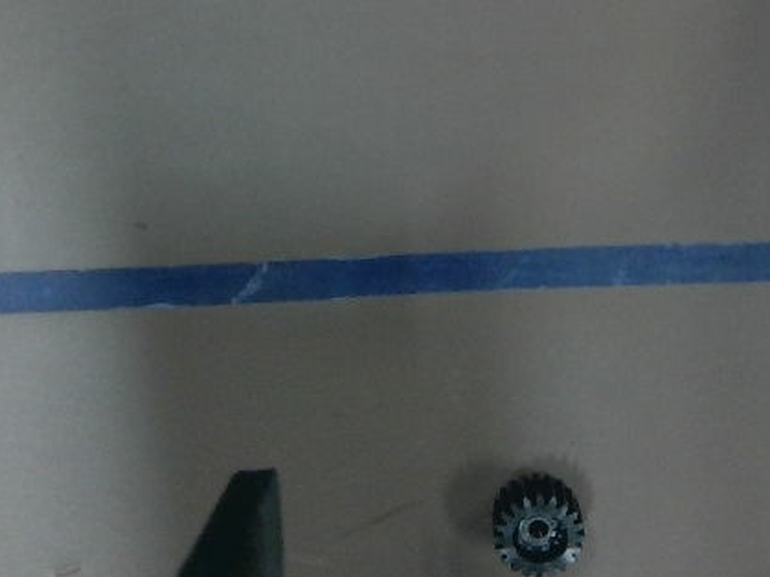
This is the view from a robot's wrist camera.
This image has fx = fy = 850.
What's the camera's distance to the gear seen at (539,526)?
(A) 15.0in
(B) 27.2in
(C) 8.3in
C

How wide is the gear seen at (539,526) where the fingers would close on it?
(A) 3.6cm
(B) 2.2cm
B

